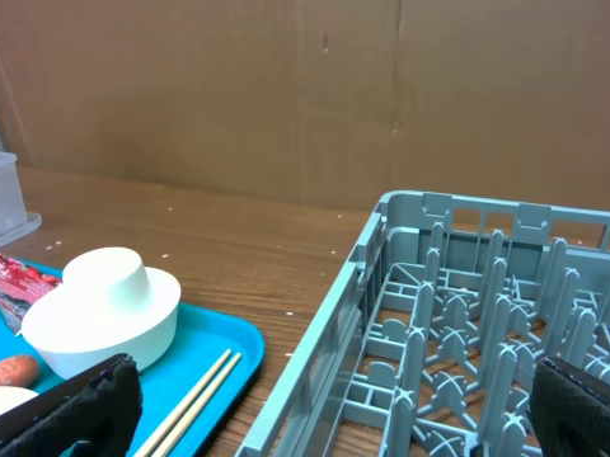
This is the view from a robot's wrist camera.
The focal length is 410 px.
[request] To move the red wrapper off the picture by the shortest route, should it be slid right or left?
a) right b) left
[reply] b)
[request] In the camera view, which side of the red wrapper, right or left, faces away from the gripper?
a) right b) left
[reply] b)
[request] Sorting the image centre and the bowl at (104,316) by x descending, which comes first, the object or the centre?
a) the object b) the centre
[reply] b)
